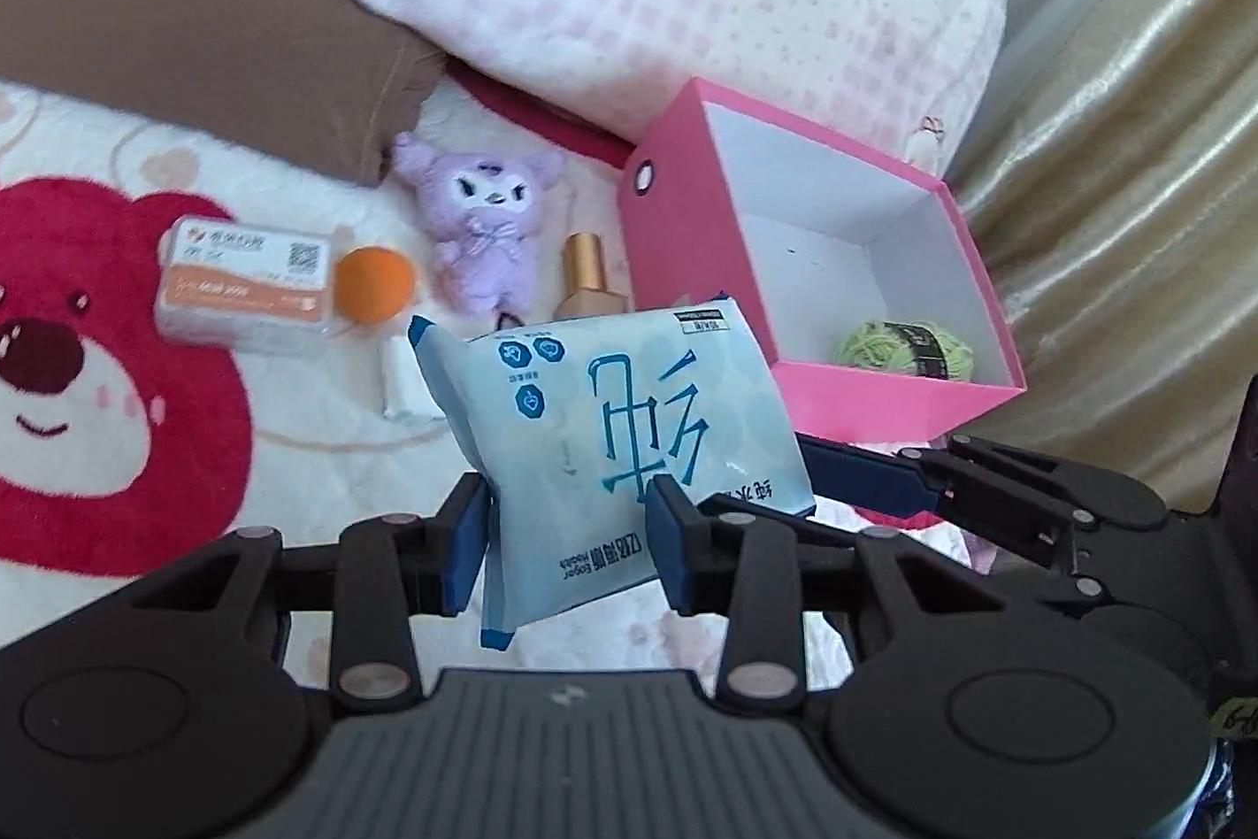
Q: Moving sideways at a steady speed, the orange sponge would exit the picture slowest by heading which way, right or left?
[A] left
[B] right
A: B
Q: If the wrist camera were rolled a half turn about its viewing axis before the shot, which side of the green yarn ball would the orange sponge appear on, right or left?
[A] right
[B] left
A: A
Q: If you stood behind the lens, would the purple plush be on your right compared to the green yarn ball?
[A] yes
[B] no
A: B
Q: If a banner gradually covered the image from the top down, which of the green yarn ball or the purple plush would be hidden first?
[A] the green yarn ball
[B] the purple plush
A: B
